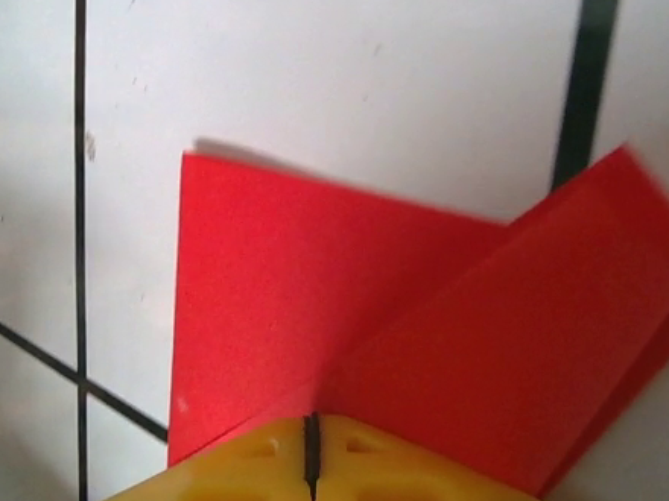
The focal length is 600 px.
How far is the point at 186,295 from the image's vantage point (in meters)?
0.11

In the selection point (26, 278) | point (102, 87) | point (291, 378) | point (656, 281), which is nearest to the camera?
point (656, 281)

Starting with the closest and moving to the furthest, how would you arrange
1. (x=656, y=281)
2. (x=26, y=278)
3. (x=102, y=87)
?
(x=656, y=281) < (x=102, y=87) < (x=26, y=278)

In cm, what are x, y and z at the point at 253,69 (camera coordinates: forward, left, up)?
(9.3, 1.3, 2.9)

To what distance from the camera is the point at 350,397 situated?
0.09m

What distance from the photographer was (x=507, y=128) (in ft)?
0.23

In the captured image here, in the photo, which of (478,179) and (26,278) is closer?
(478,179)

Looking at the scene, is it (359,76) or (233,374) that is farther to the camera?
(233,374)

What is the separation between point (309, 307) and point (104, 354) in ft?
0.21

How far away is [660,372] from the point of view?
0.218ft

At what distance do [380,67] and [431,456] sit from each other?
5.1 cm

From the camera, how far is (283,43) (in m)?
0.09

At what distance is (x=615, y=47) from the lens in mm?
64

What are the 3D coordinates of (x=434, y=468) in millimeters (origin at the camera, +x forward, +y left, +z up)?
(74, -12, -26)

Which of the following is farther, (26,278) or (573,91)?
(26,278)

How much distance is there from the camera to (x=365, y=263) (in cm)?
8.5

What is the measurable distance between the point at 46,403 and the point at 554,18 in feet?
0.48

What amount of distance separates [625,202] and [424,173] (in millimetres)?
24

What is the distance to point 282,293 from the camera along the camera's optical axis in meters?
0.10

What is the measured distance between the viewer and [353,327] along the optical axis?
0.09 metres

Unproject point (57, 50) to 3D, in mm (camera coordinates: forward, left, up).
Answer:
(125, 60, 43)

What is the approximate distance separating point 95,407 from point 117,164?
58 mm

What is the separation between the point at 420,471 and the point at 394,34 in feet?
0.18
